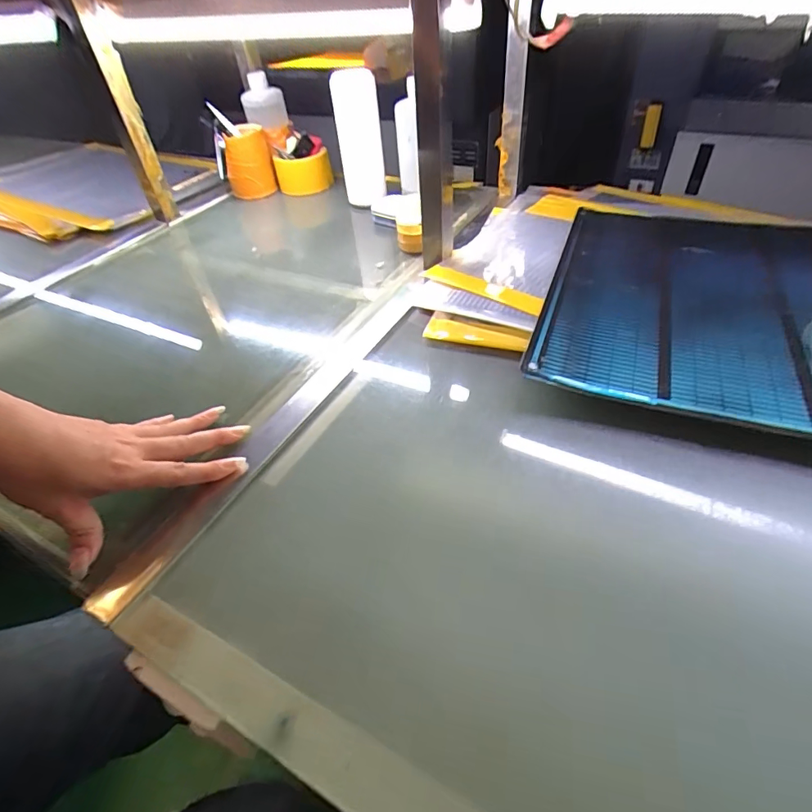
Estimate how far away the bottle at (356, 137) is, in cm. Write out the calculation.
Edges: (349, 68), (370, 208)
Physical size ≈ 20.8 cm
Size in pixels = √((370 - 349)² + (208 - 68)²) = 142 px
Focal length ≈ 470 px
Depth = focal length × physical size / size in pixels = 470 × 20.8 / 142 = 68.8 cm
